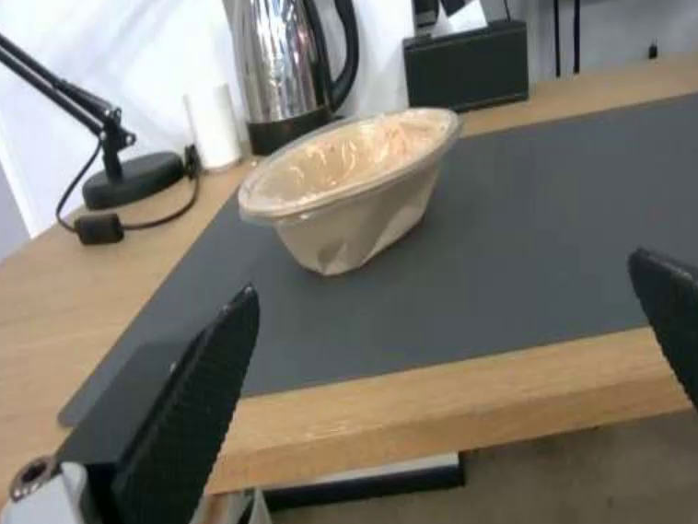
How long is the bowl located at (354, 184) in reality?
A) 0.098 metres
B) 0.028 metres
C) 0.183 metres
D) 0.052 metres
C
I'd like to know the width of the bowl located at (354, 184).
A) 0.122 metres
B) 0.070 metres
A
